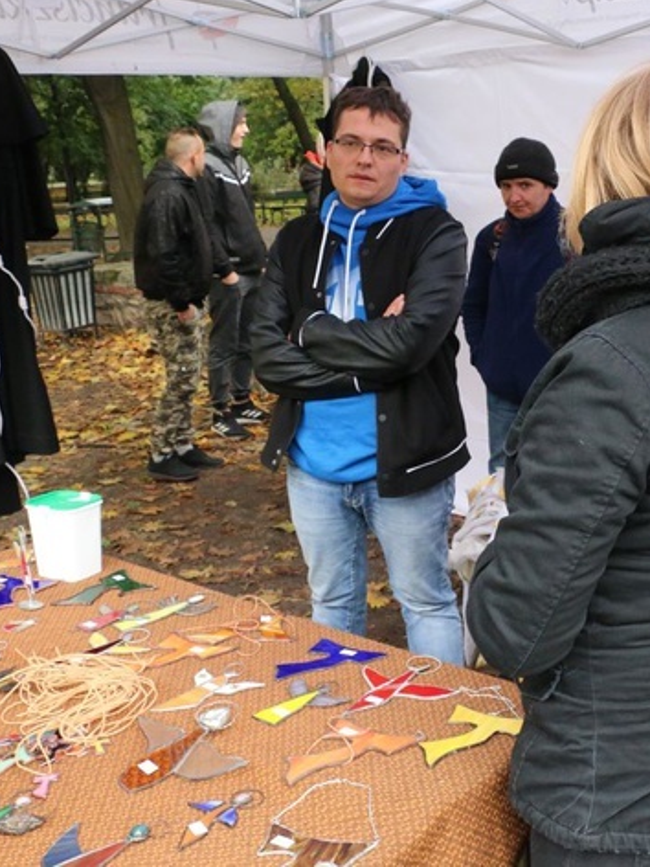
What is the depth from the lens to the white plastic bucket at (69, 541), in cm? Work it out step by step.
Edges: (63, 489), (63, 582)
True size parallel to the image plane ≈ 21.0 cm
Size in pixels = 582 − 489 = 93 px
Focal length ≈ 990 px
Depth = focal length × true size ÷ size in pixels = 990 × 21.0 ÷ 93 = 223.5 cm
